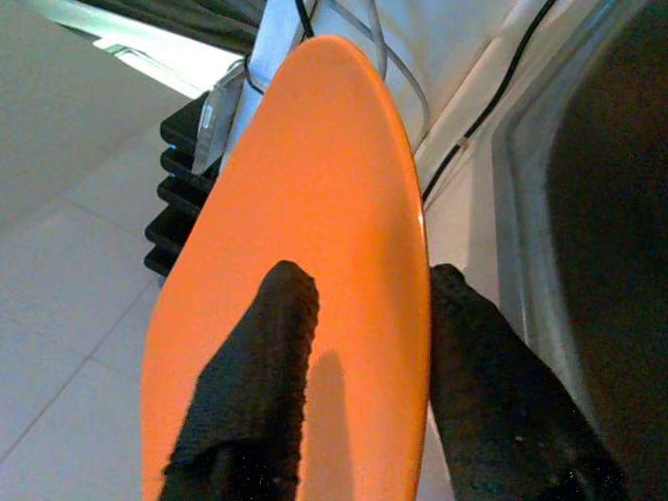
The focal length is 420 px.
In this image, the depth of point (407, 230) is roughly 9.5 cm.
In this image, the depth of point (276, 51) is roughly 41.0 cm.
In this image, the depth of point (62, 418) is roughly 68.7 cm.
